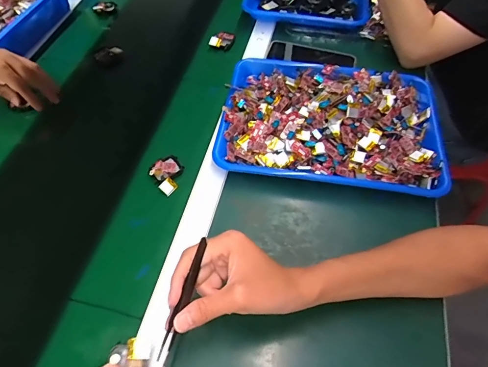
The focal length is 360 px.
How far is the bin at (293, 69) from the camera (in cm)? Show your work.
Endpoints: (214, 142), (450, 173)
Actual size ≈ 36.9 cm
Apparent size = √((450 - 214)² + (173 - 142)²) = 238 px
Distance = focal length · actual size / apparent size = 360 · 36.9 / 238 = 55.8 cm
